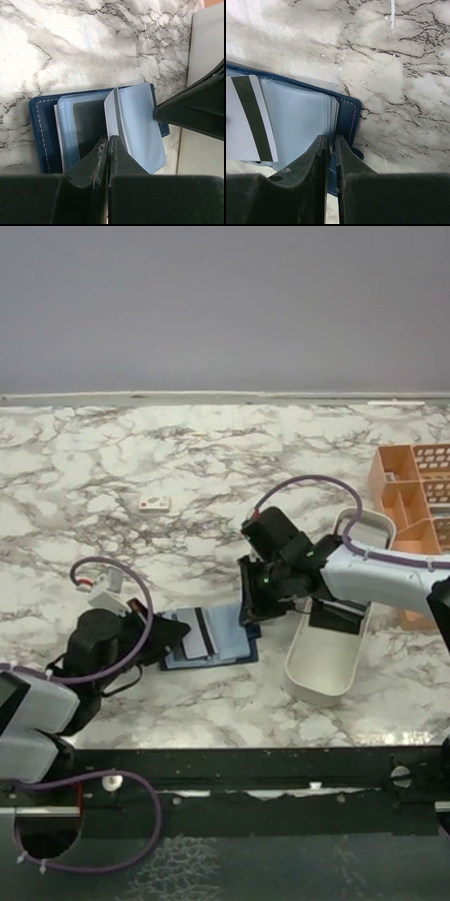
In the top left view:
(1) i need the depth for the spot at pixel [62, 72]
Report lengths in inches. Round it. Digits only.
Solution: 6
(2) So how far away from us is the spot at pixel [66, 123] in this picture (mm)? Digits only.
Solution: 128
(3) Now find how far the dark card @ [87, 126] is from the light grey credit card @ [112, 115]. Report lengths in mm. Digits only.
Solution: 28
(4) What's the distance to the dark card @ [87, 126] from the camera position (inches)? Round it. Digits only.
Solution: 6
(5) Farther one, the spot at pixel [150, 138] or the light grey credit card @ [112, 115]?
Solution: spot at pixel [150, 138]
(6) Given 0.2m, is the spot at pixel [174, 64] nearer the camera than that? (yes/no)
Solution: No
